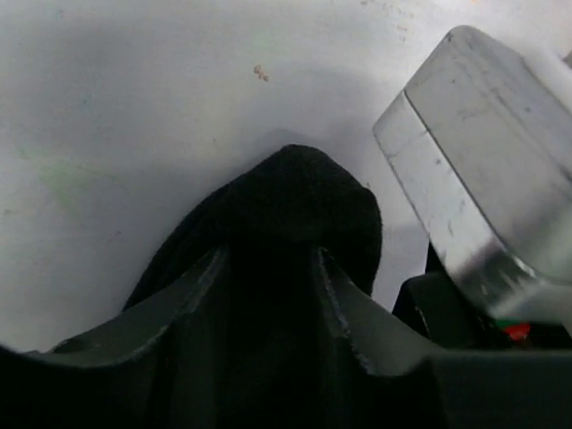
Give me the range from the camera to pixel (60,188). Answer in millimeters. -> 121 mm.
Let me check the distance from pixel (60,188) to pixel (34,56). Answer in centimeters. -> 3.2 cm.
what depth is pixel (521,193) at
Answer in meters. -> 0.060 m.
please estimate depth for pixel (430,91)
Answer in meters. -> 0.076 m.
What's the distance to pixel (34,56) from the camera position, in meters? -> 0.109 m.
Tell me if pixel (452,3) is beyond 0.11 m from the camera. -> Yes.
